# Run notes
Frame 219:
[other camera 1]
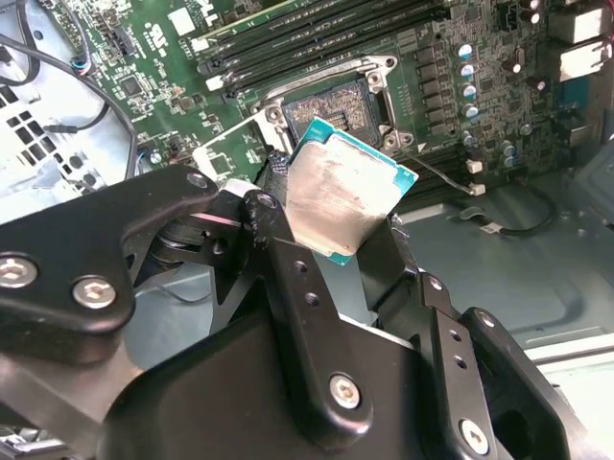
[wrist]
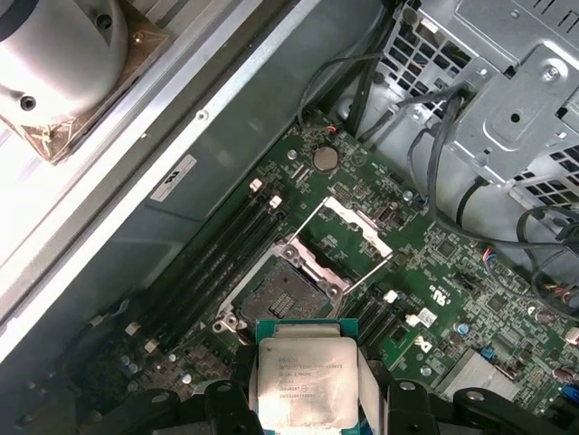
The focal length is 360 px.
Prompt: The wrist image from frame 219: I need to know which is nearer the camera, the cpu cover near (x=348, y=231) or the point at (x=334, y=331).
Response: It looks like the point at (x=334, y=331) is nearer.

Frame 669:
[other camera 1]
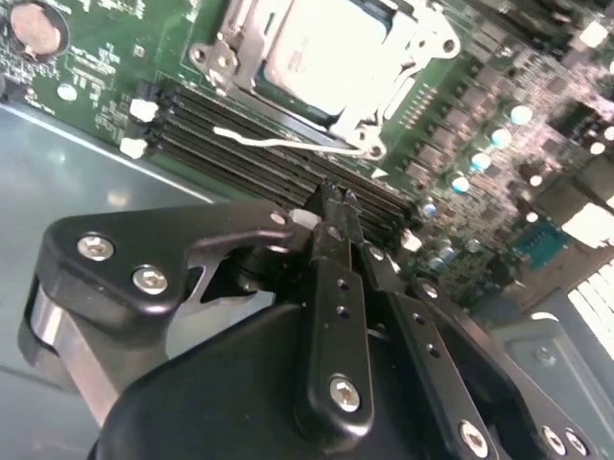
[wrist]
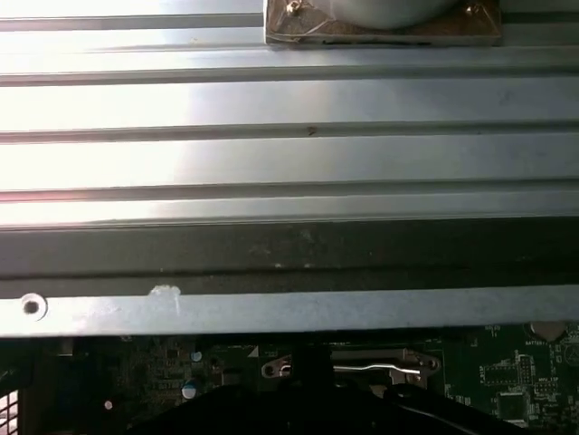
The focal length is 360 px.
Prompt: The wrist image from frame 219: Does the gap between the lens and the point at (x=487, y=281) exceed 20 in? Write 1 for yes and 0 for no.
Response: 0

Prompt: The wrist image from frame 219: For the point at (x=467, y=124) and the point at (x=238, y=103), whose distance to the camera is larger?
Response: That would be the point at (x=467, y=124).

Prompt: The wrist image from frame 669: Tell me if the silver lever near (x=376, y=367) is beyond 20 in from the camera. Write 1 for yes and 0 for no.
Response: 0

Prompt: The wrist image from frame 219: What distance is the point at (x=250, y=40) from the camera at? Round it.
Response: Roughly 6 in.

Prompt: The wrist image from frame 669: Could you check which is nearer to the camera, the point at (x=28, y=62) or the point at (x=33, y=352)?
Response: Should be the point at (x=33, y=352).

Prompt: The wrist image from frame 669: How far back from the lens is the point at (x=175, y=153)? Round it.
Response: Approximately 9 in.

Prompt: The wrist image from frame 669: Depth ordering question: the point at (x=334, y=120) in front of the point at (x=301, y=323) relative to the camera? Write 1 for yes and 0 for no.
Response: 0

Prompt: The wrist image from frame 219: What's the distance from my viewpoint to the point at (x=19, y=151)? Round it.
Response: 13 in from the camera.

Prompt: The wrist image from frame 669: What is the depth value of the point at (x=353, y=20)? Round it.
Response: Depth: 9 in.

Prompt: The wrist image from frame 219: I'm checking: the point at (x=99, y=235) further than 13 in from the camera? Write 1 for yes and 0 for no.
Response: 0

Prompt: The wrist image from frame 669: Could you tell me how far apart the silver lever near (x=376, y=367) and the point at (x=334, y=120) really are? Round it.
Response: Just about 6 in.

